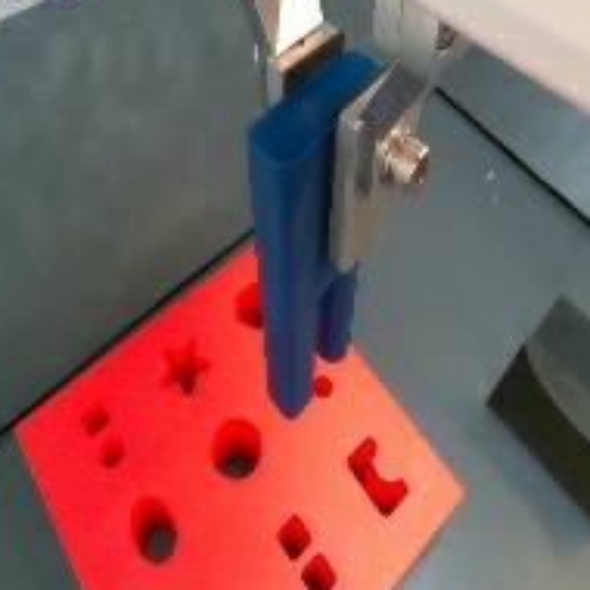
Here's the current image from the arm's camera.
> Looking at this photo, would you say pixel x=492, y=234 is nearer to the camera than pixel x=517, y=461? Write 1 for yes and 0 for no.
0
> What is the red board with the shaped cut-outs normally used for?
It is used for fitting matching shaped pieces into its holes.
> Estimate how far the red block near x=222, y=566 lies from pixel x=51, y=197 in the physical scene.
My estimate is 25.5 centimeters.
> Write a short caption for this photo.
Gripper holding a blue peg over a red shape board
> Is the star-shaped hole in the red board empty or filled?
The star-shaped hole is empty.
